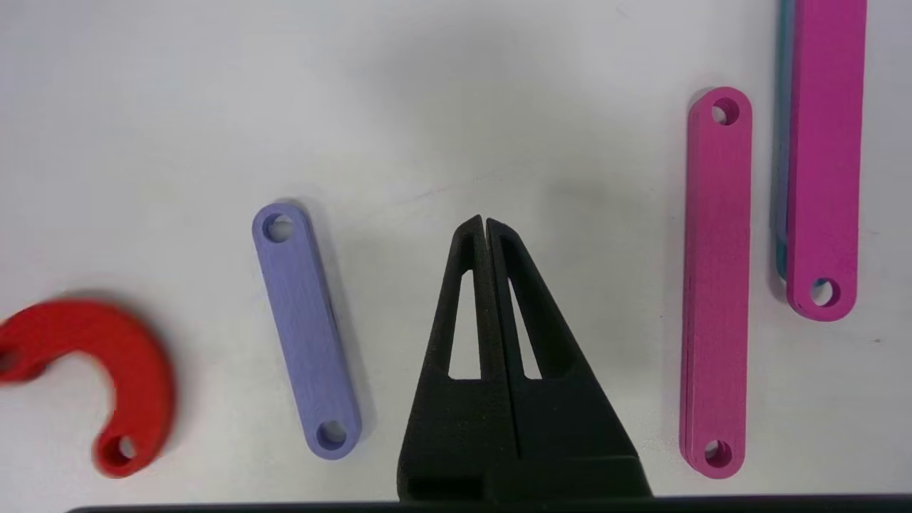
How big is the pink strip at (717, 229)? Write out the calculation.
True span ≈ 12.8 cm
Endpoints: (711, 476), (721, 87)
Span in the image = √((721 − 711)² + (476 − 87)²) = 389 px
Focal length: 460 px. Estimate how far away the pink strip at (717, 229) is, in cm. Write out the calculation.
Distance = focal length × true span / span in the image = 460 × 12.8 / 389 = 15.1 cm
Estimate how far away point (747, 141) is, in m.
0.151
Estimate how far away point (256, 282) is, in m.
0.162
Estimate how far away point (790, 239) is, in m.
0.147
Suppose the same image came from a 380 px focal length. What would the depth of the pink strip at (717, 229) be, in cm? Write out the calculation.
Distance = focal length × true span / span in the image = 380 × 12.8 / 389 = 12.5 cm
